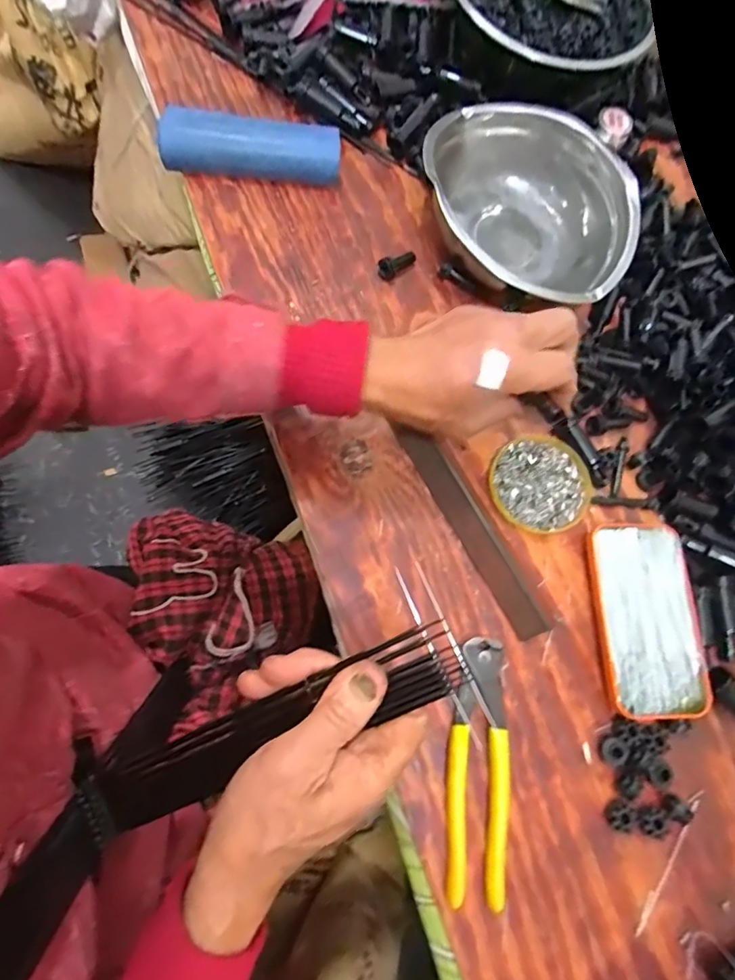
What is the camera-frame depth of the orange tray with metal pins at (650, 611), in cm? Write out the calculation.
Opposite edges: (628, 524), (661, 721)
Physical span across the view ≈ 15.4 cm
Span in the image = √((661 − 628)² + (721 − 524)²) = 200 px
Focal length ≈ 510 px
Distance from the camera = focal length × physical span / span in the image = 510 × 15.4 / 200 = 39.3 cm
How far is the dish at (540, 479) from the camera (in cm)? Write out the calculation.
Opposite edges: (487, 485), (592, 485)
Physical span across the view ≈ 8.8 cm
Span in the image = 592 − 487 = 105 px
Distance from the camera = focal length × physical span / span in the image = 510 × 8.8 / 105 = 42.7 cm
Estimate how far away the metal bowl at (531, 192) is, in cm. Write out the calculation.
Opposite edges: (434, 203), (640, 205)
Physical span across the view ≈ 19.4 cm
Span in the image = √((640 − 434)² + (205 − 203)²) = 206 px
Distance from the camera = focal length × physical span / span in the image = 510 × 19.4 / 206 = 48.0 cm
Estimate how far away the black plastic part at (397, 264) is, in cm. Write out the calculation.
Opposite edges: (377, 273), (416, 258)
Physical span across the view ≈ 3.9 cm
Span in the image = √((416 − 377)² + (273 − 258)²) = 42 px
Distance from the camera = focal length × physical span / span in the image = 510 × 3.9 / 42 = 47.4 cm
